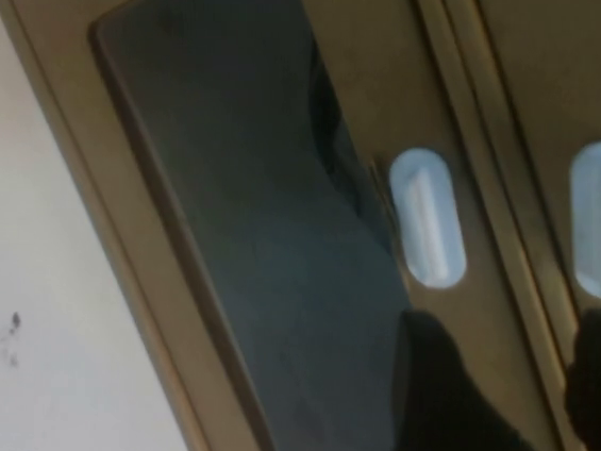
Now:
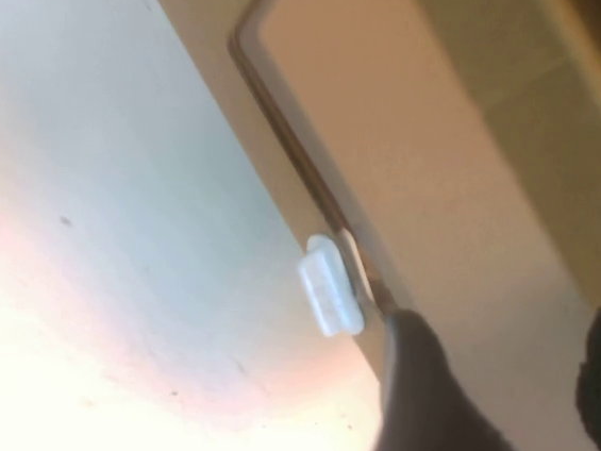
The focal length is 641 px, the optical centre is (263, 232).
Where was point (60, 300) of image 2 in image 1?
out of view
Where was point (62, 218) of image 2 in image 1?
out of view
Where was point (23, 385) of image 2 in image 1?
out of view
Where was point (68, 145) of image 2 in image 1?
out of view
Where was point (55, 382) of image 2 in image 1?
out of view
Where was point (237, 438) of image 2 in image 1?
out of view
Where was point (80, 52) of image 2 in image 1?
out of view
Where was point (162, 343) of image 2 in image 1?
out of view
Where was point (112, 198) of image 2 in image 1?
out of view
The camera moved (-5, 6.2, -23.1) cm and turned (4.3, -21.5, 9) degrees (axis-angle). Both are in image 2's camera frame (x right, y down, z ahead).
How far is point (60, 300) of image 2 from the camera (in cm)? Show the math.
Same point in image 1: out of view, so can't triangulate
Depth ≈ 32.3 cm
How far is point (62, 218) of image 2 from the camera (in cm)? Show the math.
Same point in image 1: out of view, so can't triangulate
Depth ≈ 34.0 cm
